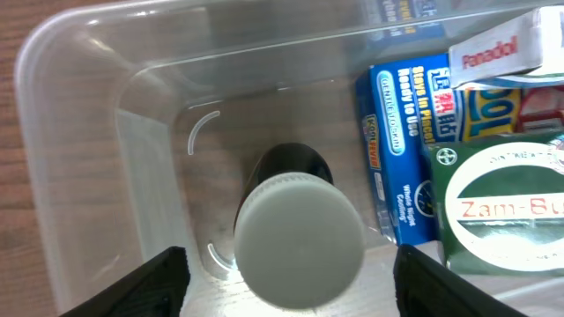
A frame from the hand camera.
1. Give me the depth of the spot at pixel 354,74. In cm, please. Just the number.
18.0
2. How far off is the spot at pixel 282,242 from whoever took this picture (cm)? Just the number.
6.7
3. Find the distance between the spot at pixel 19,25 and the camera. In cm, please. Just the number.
16.3
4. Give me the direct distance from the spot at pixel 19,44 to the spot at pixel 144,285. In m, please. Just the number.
0.179
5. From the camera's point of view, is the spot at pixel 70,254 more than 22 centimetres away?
no
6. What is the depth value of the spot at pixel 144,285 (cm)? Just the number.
7.0
